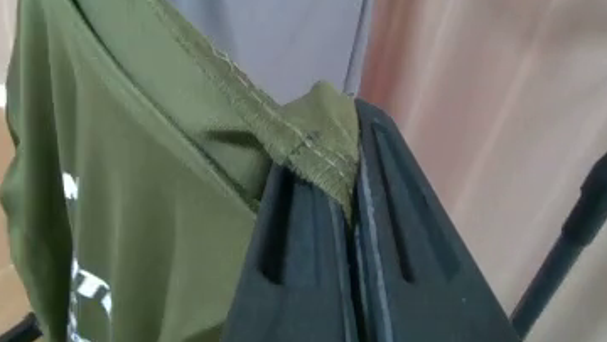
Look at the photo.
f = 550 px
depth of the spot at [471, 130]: 78.1cm.
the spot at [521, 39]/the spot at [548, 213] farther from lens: The spot at [548, 213].
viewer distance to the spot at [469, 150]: 79.8cm.
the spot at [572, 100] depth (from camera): 69.5cm.
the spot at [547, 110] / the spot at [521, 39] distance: 10.2cm.
